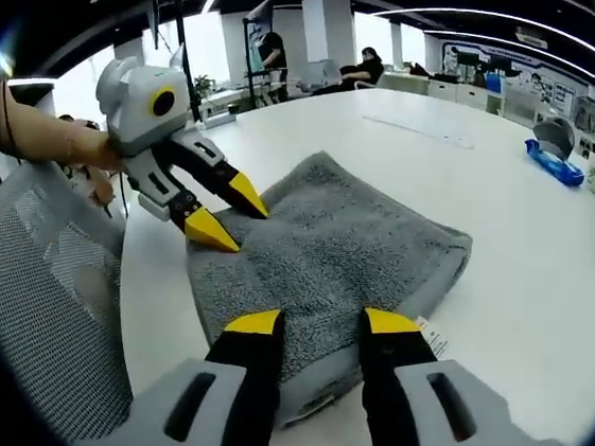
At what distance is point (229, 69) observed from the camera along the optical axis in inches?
142.37

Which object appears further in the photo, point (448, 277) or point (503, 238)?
point (503, 238)

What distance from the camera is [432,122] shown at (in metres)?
0.459

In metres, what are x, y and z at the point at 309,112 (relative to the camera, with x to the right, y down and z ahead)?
(0.031, -0.330, 0.613)

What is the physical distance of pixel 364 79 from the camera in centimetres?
199.9

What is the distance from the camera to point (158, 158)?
0.174 meters

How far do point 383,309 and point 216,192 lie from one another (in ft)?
0.577

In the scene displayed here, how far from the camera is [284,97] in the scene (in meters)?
2.270

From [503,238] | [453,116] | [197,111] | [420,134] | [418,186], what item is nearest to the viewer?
[503,238]

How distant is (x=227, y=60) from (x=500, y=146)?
4.827 meters

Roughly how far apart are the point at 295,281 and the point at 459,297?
0.398 ft

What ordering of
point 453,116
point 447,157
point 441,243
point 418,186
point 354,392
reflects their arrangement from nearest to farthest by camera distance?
point 354,392 → point 441,243 → point 418,186 → point 447,157 → point 453,116

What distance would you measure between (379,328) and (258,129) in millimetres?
542

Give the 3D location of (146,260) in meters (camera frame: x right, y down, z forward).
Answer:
(-0.172, 0.044, 0.211)

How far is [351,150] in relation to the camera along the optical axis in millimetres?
346

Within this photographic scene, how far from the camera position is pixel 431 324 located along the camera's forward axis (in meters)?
0.118

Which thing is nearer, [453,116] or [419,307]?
[419,307]

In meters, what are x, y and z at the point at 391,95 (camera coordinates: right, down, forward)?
(0.408, -0.561, 0.808)

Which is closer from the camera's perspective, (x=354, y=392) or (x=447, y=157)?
(x=354, y=392)

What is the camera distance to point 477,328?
0.104 meters

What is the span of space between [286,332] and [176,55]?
108.9 centimetres

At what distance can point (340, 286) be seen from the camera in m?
0.127

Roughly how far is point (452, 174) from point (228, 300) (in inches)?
12.25
